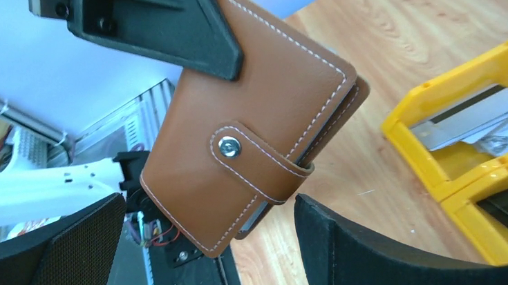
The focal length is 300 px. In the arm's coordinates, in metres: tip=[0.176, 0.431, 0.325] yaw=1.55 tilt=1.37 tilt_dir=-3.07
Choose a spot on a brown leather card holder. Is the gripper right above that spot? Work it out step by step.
Brown leather card holder: at (249, 128)
Spot straight below the gripper: (209, 200)
Gap right in the image ≈ 0.032 m
Gap up in the image ≈ 0.018 m
Image right, in the arm's axes = (cos(yaw), sin(yaw)) = (cos(1.55), sin(1.55)) = (0.021, 1.000)
Image up, in the arm's axes = (-sin(yaw), cos(yaw)) = (-1.000, 0.021)
Move = gap right × image right + gap up × image up = 0.032 × (0.021, 1.000) + 0.018 × (-1.000, 0.021) = (-0.017, 0.032) m
Goal = tip + move = (0.176, 0.431) + (-0.017, 0.032) = (0.159, 0.463) m
Length of the move = √((-0.017)² + 0.032²) = 0.036 m
Lined up (within 0.02 m)? 0.036 ≥ 0.02, so no
